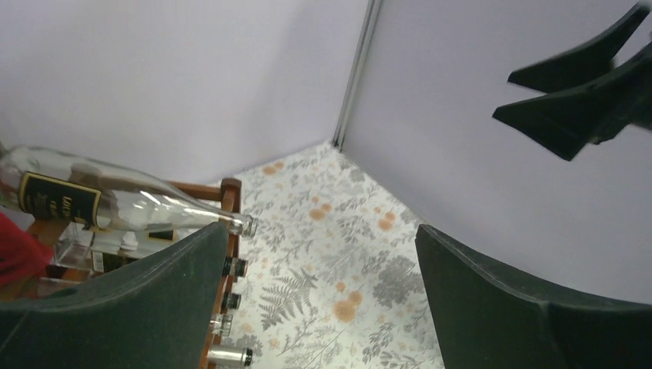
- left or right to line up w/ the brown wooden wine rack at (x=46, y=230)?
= left
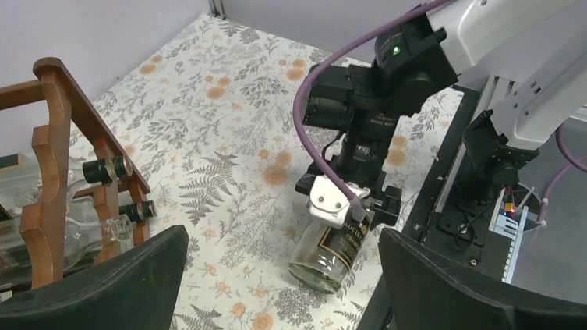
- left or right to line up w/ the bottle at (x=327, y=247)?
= right
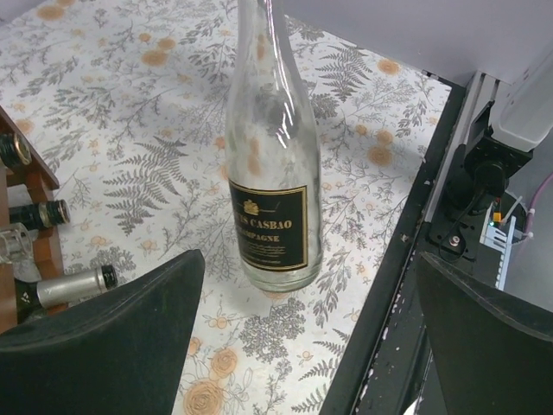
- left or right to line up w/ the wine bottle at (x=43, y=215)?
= left
